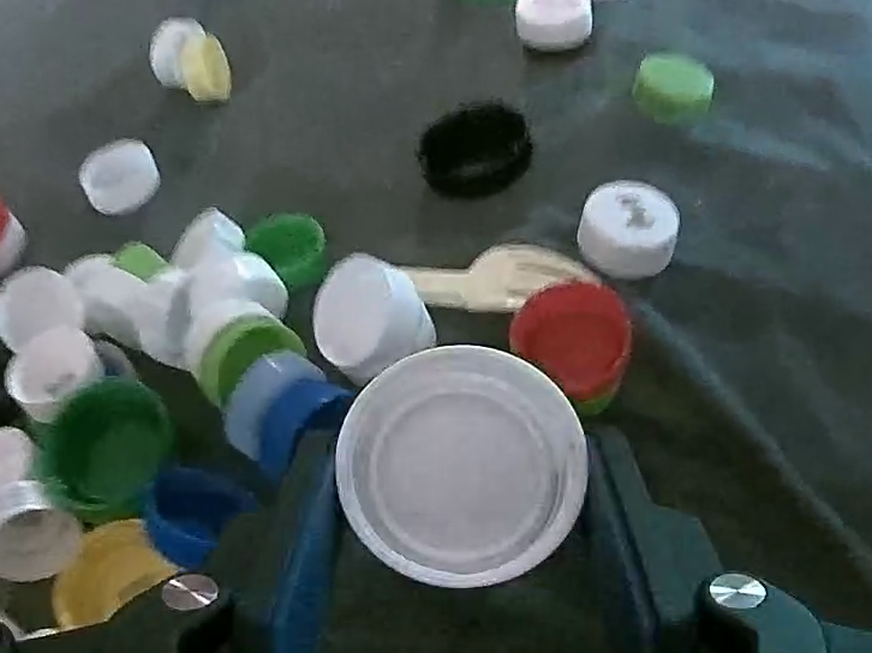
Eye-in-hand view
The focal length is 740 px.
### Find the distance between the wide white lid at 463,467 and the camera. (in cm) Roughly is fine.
It's 11 centimeters away.

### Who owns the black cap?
Can't tell from the photo.

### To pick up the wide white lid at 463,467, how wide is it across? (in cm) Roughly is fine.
Looks like 4 centimeters.

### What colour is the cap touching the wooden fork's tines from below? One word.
Red

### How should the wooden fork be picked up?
Grip it gently by its flat handle, since thin wooden tines can snap.

